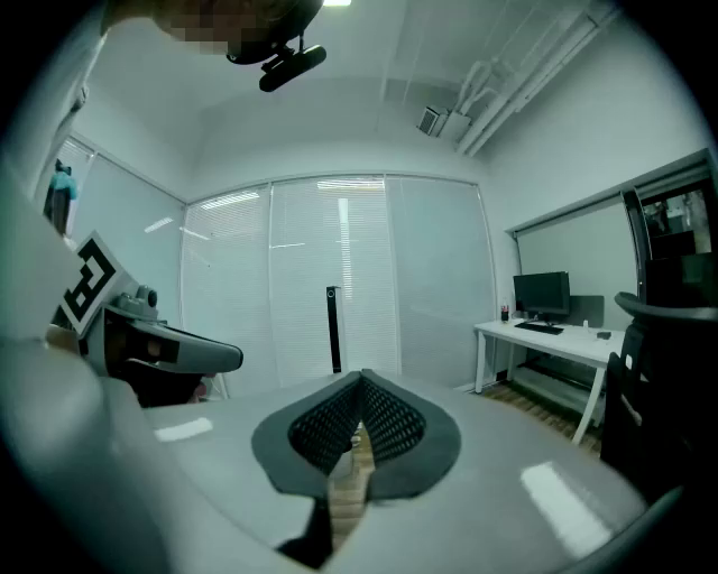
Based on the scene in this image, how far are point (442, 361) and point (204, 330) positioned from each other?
97.61 inches

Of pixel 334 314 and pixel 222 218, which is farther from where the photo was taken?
pixel 222 218

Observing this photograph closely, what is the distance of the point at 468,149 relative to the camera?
61.38 inches

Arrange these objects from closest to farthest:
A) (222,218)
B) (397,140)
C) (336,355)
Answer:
(336,355)
(222,218)
(397,140)

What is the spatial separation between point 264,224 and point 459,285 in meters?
2.013

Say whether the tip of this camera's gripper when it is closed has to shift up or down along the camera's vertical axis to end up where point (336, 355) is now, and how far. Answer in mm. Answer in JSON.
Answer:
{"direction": "down", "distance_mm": 427}

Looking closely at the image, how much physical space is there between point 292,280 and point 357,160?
1397mm

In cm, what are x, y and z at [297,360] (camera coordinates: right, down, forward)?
(-55.7, 65.8, 144.9)

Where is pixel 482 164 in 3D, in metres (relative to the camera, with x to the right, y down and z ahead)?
(1.621, -1.629, 1.614)

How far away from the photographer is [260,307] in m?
1.444

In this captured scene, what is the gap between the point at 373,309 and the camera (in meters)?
1.501

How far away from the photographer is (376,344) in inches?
58.78

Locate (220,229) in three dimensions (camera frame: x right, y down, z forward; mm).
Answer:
(-1442, -628, 1434)

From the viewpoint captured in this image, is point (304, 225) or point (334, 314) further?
point (304, 225)

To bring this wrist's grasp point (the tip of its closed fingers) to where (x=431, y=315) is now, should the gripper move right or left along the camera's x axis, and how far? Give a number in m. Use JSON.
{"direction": "right", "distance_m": 0.699}

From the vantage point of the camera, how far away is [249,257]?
1.449m

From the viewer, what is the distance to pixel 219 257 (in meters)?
1.428

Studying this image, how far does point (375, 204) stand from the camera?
1530 millimetres

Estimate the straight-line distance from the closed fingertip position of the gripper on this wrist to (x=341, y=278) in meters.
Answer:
1.401

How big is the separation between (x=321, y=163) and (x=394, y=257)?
48.86 inches

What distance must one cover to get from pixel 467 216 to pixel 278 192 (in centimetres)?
199.9

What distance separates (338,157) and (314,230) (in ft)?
2.835

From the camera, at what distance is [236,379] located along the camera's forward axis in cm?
140.7

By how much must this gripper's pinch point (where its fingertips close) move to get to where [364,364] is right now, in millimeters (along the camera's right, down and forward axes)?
(59, 644, 1374)

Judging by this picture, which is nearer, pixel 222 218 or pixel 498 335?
pixel 498 335

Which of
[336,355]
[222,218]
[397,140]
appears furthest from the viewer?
[397,140]

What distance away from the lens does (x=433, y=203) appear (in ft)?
5.139
